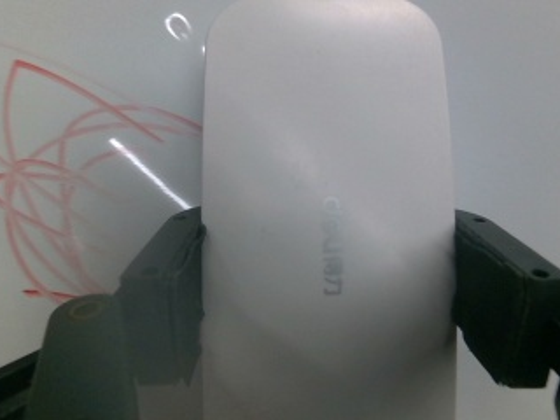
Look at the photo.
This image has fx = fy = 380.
larger camera distance pixel column 317, row 303 or pixel column 44, row 128:
pixel column 44, row 128
red scribbles (x, y):
column 49, row 175
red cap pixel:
red cap not found
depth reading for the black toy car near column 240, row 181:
black toy car not found
the eraser near column 326, row 210 camera range:
8 centimeters
